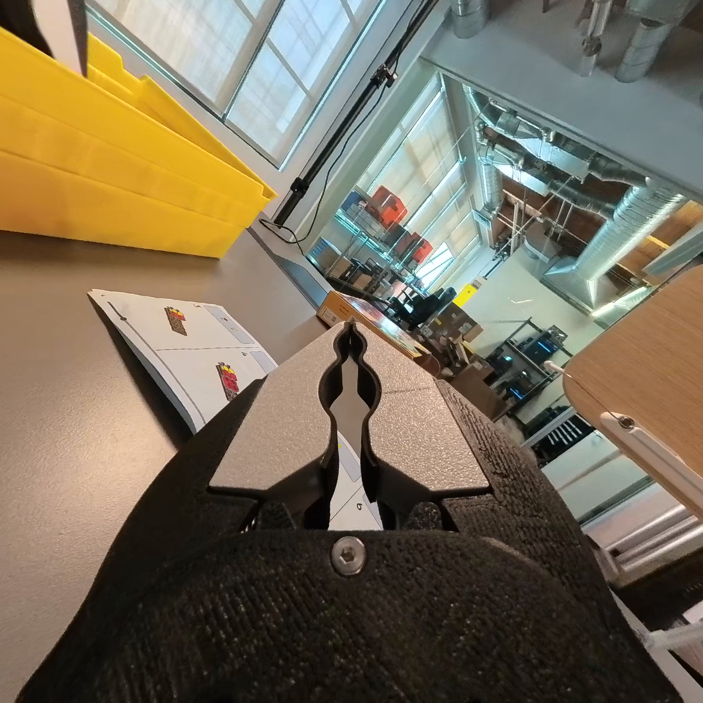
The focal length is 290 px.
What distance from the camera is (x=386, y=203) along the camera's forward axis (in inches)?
154.11

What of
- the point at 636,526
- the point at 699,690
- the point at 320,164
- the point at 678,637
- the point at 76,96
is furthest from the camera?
the point at 636,526

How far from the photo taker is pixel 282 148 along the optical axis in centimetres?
303.7

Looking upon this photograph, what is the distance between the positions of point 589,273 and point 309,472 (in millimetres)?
6437

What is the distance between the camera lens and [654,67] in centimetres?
201.8

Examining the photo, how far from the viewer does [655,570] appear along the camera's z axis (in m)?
1.785

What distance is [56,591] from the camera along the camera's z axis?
0.091 metres

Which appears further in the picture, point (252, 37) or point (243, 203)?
point (252, 37)

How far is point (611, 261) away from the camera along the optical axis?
4.233 m

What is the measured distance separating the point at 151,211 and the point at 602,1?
2.990 metres

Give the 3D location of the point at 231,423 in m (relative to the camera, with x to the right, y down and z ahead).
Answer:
(-0.033, 0.020, 0.081)

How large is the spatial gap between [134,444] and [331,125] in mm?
3833

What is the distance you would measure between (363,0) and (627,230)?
360.0cm

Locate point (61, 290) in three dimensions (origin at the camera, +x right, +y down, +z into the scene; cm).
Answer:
(-17.1, -3.6, 17.4)

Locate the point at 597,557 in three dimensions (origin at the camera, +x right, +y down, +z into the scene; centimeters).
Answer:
(245.5, 205.7, 294.1)

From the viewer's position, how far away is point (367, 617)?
0.142ft

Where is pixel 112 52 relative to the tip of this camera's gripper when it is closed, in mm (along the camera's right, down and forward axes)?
(-243, -292, 147)

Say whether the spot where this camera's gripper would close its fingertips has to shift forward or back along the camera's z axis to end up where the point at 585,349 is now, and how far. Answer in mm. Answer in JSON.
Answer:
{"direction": "forward", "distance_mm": 182}

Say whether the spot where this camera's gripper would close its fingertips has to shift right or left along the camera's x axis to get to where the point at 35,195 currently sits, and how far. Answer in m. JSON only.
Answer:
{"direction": "left", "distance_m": 0.185}

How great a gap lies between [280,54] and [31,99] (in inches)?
131.81

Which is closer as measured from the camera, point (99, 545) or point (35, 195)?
point (99, 545)

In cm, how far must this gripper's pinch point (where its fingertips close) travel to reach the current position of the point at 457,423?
8.5

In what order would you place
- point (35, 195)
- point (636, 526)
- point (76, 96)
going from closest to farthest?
point (76, 96), point (35, 195), point (636, 526)

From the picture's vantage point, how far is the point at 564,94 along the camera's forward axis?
226.5cm

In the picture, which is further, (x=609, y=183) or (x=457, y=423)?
(x=609, y=183)

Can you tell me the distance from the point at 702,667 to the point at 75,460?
13.615ft

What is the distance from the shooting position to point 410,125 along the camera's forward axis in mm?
3851
